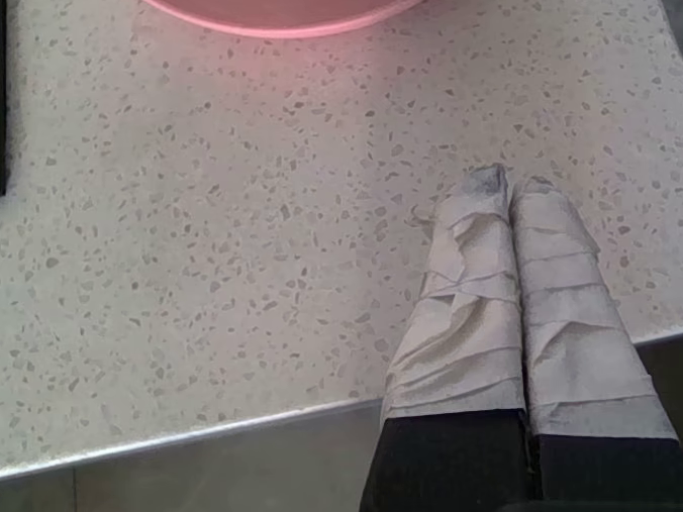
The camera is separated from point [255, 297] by 10.8 in.
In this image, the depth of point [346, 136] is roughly 11.1 in.
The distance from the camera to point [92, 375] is 10.9 in.
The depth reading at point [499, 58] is 11.0 in.
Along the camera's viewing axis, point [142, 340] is 10.9 in out.
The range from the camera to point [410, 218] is 10.6 in.
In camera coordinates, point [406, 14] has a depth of 11.5 in.
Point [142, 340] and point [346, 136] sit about 4.6 in from each other.
